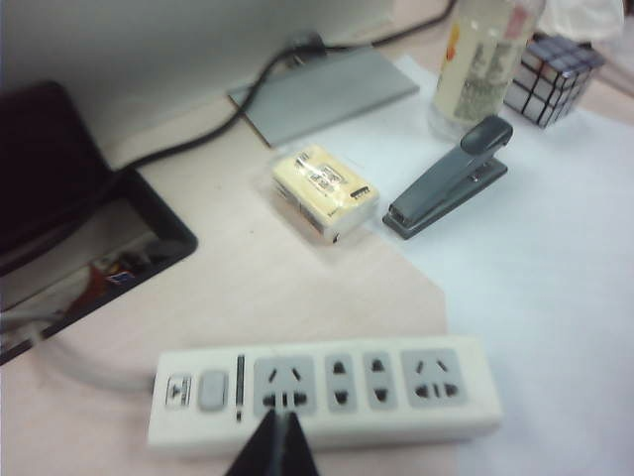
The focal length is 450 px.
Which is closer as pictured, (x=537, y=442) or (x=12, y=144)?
(x=537, y=442)

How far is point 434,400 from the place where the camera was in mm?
257

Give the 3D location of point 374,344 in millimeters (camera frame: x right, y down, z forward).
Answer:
(30, 64, 274)

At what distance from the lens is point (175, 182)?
0.386 meters

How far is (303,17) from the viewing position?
1.526 feet

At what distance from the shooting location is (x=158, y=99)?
41.7 centimetres

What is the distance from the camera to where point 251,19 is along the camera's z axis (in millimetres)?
424

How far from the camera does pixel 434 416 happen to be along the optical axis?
25.2 centimetres

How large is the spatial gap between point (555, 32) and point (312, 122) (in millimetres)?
341

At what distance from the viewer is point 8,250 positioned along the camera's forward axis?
0.334m

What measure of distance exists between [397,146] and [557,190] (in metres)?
0.149

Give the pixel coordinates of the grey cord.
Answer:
(74, 362)

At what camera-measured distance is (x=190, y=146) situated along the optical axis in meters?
0.407

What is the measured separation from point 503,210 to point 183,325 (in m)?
0.277

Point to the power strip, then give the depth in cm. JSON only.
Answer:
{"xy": [322, 394], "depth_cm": 25.5}

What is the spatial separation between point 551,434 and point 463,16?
1.032ft

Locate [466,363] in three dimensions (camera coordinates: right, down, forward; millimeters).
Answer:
(84, 75, 271)

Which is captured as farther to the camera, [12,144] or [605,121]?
[605,121]

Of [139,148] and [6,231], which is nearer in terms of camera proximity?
[6,231]
